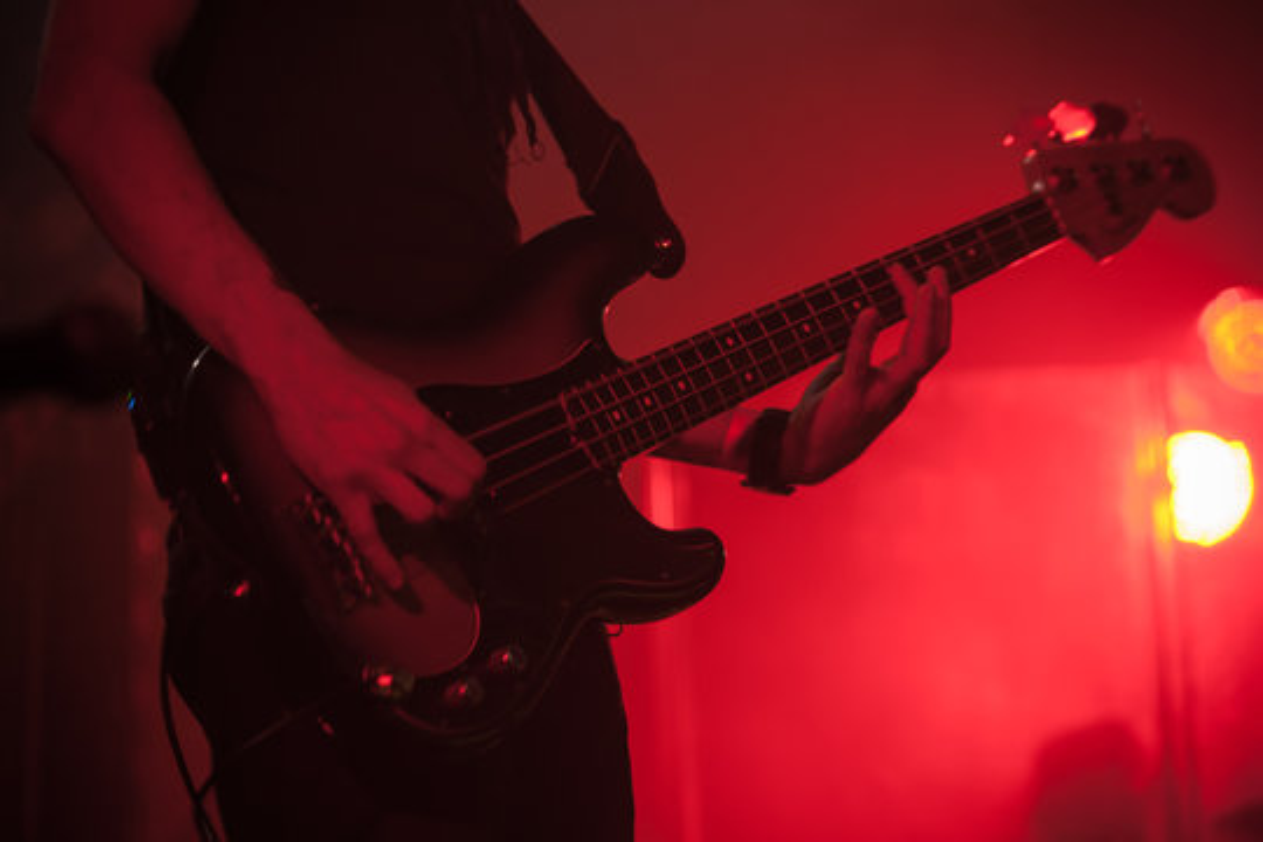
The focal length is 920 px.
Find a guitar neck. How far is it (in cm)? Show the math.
Position in the image: (787, 335)
Opposite edges: (576, 433), (1053, 214)
Apparent size = sqrt((1053 - 576)^2 + (433 - 214)^2) = 525 px
Actual size ≈ 42.0 cm
Depth = focal length * actual size / apparent size = 920 * 42.0 / 525 = 73.6 cm
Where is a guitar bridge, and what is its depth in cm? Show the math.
Position in the image: (335, 550)
Opposite edges: (305, 494), (363, 602)
Apparent size = sqrt((363 - 305)^2 + (602 - 494)^2) = 123 px
Actual size ≈ 7.2 cm
Depth = focal length * actual size / apparent size = 920 * 7.2 / 123 = 53.9 cm
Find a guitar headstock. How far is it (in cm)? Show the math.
Position in the image: (1119, 185)
Opposite edges: (1032, 190), (1212, 183)
Apparent size = sqrt((1212 - 1032)^2 + (190 - 183)^2) = 180 px
Actual size ≈ 17.4 cm
Depth = focal length * actual size / apparent size = 920 * 17.4 / 180 = 88.9 cm
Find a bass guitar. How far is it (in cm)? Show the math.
Position in the image: (588, 433)
Opposite edges: (300, 595), (1184, 146)
Apparent size = sqrt((1184 - 300)^2 + (595 - 146)^2) = 991 px
Actual size ≈ 67.9 cm
Depth = focal length * actual size / apparent size = 920 * 67.9 / 991 = 63.0 cm
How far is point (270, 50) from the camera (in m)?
0.673
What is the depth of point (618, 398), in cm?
67.2
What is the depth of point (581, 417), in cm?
65.4
